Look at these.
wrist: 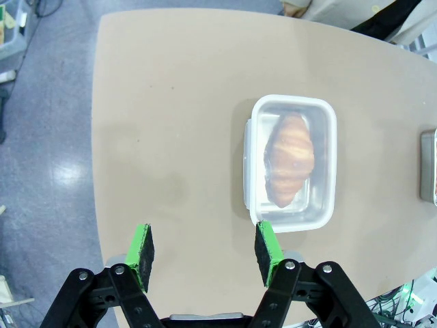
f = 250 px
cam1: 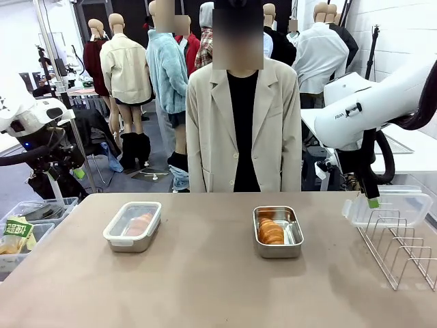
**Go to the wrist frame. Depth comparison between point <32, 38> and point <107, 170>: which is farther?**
point <32, 38>

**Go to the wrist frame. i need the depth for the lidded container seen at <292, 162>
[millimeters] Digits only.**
382

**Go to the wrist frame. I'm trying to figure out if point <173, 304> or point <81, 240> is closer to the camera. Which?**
point <173, 304>

